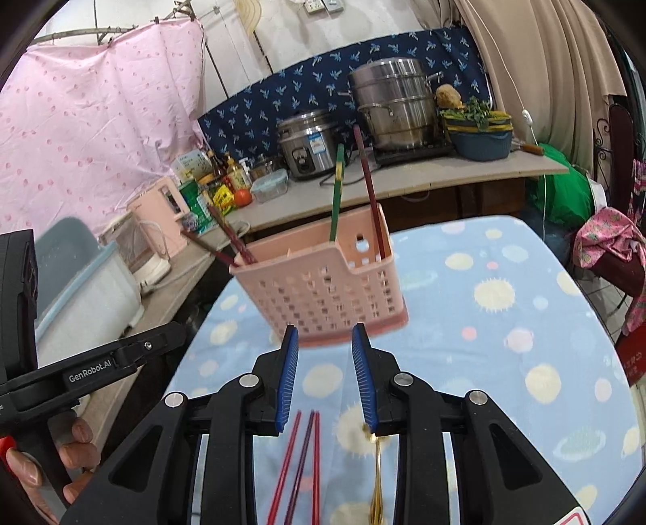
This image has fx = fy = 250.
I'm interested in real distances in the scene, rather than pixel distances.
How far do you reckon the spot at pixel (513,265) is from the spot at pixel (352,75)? 77.0 cm
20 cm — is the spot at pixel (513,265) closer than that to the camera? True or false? false
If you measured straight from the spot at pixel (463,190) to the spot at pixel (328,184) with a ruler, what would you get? 44.7 cm
